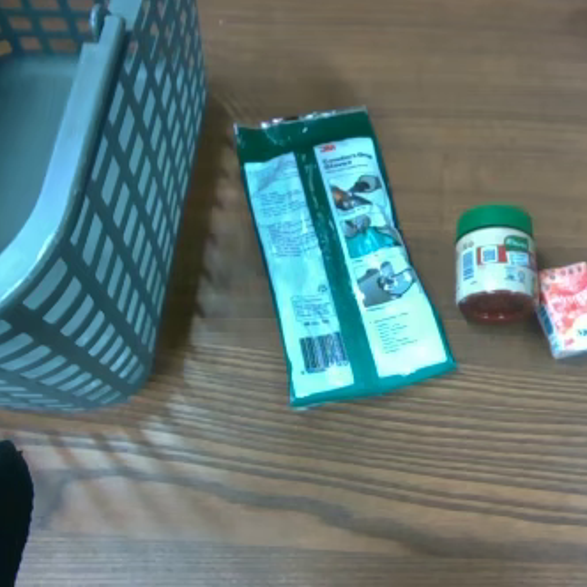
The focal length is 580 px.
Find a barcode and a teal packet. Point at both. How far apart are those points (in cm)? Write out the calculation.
Barcode: pixel (324, 350), depth ≈ 47.1 cm
Teal packet: pixel (359, 322), depth ≈ 48.3 cm
Offset across the image ≈ 3.6 cm
Depth offset = 48.3 - 47.1 = 1.2 cm
Total distance = √(offset across the image² + depth offset²) = √(3.6² + 1.2²) = 3.8 cm
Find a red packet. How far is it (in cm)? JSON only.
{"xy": [575, 315], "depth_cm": 47.8}
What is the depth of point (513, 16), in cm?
68.0
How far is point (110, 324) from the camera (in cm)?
34.1
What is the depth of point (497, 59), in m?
0.65
